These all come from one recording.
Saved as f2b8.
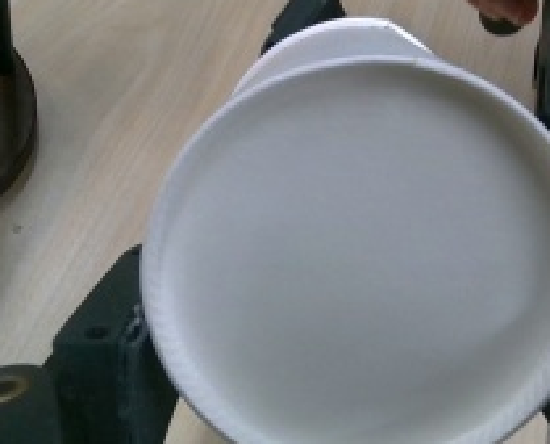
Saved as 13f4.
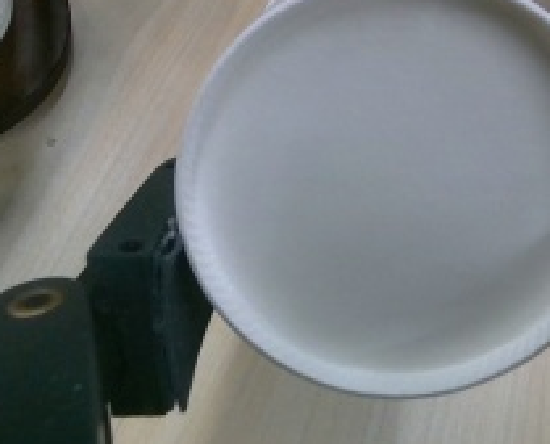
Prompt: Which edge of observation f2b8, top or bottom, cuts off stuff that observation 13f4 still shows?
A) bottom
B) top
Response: A

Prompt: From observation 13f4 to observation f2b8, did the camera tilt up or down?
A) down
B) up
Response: B

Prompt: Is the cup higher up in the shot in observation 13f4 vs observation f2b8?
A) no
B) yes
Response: B

